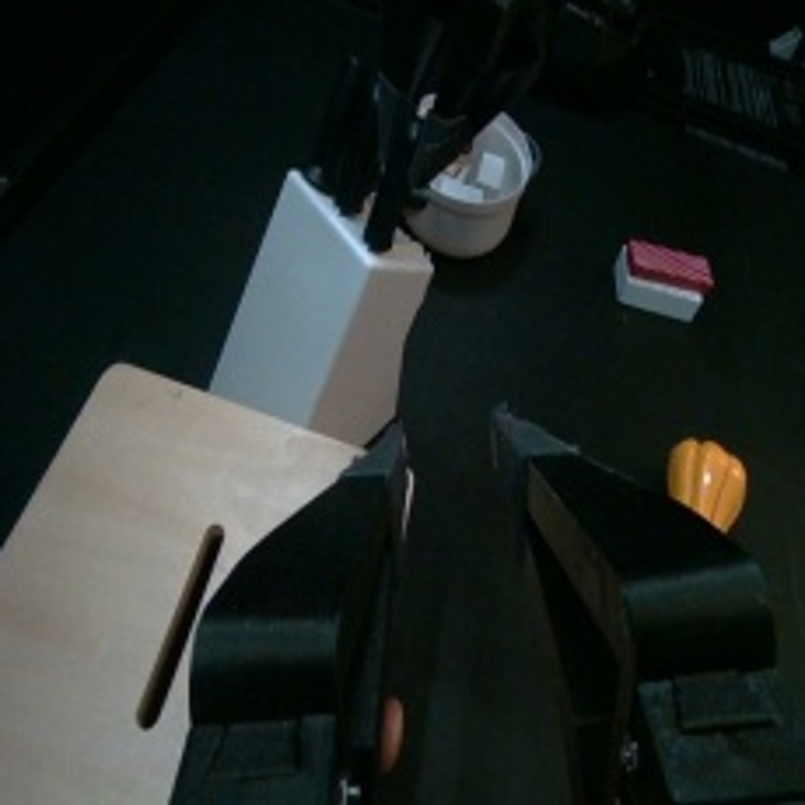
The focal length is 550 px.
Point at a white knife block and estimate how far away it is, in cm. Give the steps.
Pixel: (320, 323)
Opposite edges: (251, 281), (405, 338)
Span in the image = √((405 − 251)² + (338 − 281)²) = 164 px
Physical span ≈ 9.1 cm
Depth = focal length × physical span / span in the image = 550 × 9.1 / 164 = 30.5 cm
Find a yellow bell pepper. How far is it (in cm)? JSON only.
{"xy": [705, 477], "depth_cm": 36.0}
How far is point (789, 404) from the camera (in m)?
0.46
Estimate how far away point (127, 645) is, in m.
0.20
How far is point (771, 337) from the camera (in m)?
0.50
